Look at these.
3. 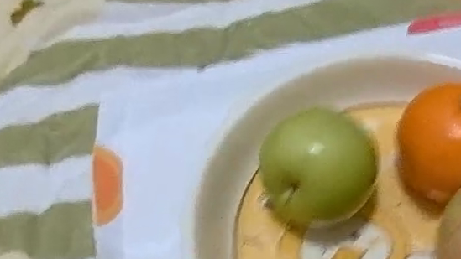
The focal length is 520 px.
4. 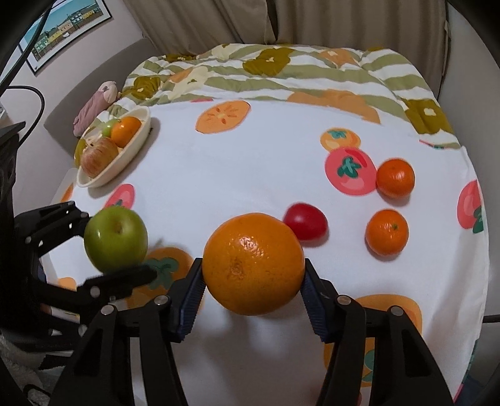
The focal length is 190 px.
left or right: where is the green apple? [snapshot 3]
right
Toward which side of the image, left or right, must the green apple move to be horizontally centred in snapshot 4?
right
